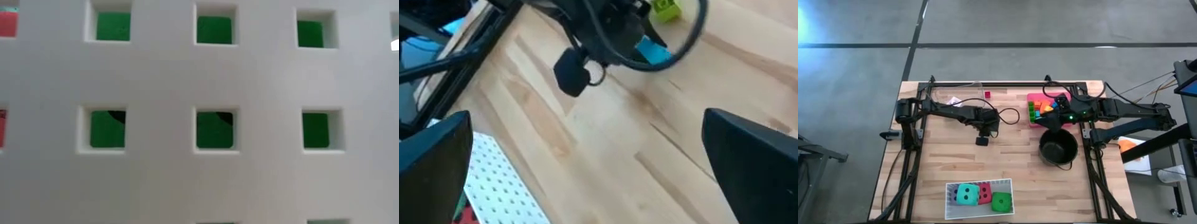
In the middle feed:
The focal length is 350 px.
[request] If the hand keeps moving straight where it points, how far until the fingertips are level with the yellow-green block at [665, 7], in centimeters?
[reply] 35.4 cm
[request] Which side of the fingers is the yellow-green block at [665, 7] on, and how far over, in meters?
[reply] right: 0.123 m
